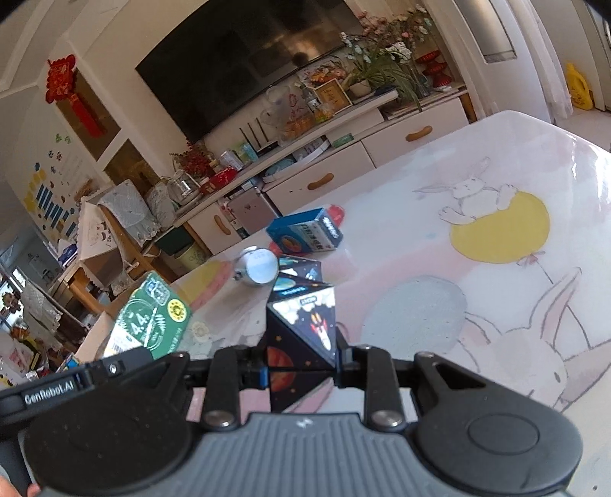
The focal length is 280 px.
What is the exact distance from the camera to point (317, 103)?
1.258 meters

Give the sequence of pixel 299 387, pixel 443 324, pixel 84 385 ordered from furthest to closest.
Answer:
pixel 443 324, pixel 84 385, pixel 299 387

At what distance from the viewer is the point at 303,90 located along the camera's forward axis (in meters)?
1.271

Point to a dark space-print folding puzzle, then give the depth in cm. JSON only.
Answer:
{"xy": [306, 329], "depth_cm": 10.2}

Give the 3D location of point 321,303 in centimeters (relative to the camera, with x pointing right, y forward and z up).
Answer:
(0.6, 10.9, -1.4)

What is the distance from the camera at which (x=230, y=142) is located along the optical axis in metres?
1.553

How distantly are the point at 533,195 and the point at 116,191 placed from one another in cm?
196.0

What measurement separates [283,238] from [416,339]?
0.246 meters

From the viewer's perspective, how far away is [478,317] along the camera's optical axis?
18.3cm

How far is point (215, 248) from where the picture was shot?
66.03 inches

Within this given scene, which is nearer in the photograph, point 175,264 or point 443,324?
point 443,324

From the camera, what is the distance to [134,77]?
4.137ft

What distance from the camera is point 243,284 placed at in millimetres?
438

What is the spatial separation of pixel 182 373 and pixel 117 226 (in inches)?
70.12

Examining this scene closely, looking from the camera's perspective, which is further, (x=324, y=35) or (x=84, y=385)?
(x=324, y=35)

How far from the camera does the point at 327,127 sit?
119.9 centimetres

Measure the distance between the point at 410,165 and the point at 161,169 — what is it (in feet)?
5.805

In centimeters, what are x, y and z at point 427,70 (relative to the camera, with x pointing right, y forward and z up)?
(63.7, 110.3, 101.4)
